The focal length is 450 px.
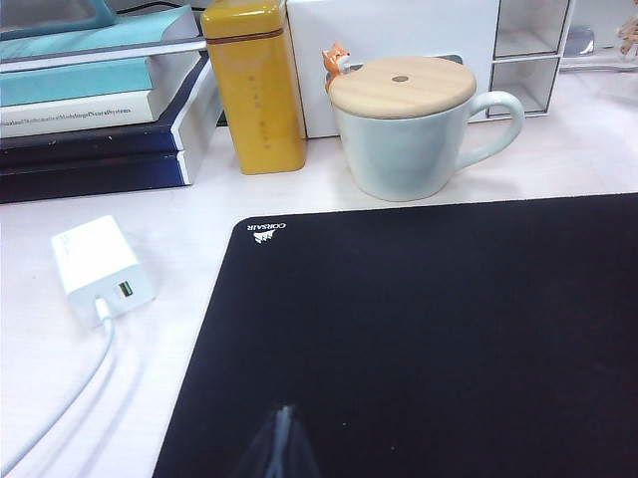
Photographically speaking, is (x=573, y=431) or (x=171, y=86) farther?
(x=171, y=86)

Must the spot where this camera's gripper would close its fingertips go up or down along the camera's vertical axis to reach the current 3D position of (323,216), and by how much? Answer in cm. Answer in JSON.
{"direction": "up", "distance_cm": 5.3}

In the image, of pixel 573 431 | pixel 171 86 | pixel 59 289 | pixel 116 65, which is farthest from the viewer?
pixel 171 86

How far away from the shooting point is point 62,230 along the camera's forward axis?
365 mm

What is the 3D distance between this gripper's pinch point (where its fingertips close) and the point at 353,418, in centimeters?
12.9

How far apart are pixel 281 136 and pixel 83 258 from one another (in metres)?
0.184

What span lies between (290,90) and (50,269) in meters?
0.228

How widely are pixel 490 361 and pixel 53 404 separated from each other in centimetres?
22.9

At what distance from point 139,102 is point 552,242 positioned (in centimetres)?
34.2

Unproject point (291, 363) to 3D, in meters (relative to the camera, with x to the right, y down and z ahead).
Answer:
(-0.018, 0.067, 0.241)

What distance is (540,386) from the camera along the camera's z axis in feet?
0.710

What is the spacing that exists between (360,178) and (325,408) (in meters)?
0.196

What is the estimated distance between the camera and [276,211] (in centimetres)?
36.1

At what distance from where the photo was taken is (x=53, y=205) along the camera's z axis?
0.397 metres

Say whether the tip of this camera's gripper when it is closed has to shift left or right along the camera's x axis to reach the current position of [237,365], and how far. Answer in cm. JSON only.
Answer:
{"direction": "left", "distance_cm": 3.8}

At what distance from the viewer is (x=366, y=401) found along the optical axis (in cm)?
21.9

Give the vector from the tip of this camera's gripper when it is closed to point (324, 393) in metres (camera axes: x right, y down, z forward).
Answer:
(0.009, 0.040, 0.129)

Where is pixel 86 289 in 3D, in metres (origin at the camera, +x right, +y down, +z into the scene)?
(-0.139, 0.030, 0.265)

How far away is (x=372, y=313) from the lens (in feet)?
0.861

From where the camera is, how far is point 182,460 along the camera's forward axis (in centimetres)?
20.6

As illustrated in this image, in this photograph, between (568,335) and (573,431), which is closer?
(573,431)

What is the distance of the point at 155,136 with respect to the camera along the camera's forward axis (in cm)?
38.6

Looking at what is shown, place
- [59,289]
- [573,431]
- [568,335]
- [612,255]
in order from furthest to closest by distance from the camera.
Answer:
1. [59,289]
2. [612,255]
3. [568,335]
4. [573,431]

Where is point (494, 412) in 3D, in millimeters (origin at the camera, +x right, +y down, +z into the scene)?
(78, 80, 208)

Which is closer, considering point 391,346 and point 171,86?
point 391,346

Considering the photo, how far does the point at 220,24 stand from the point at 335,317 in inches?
9.07

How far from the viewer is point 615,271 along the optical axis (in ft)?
0.881
